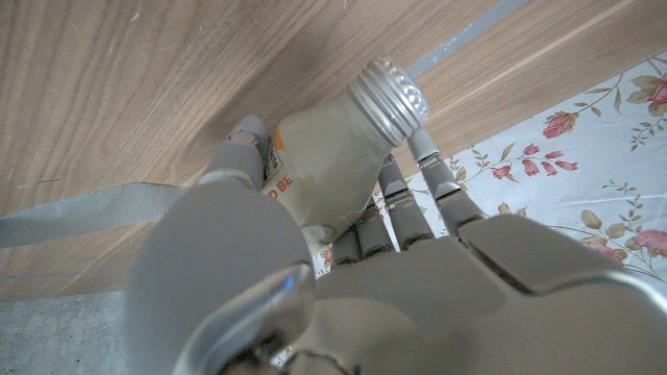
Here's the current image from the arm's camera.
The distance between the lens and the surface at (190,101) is 8 inches.
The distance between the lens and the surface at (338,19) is 7 inches.
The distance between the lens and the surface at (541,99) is 14 inches.
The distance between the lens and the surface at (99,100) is 7 inches.
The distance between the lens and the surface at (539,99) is 14 inches.
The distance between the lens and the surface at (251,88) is 8 inches.
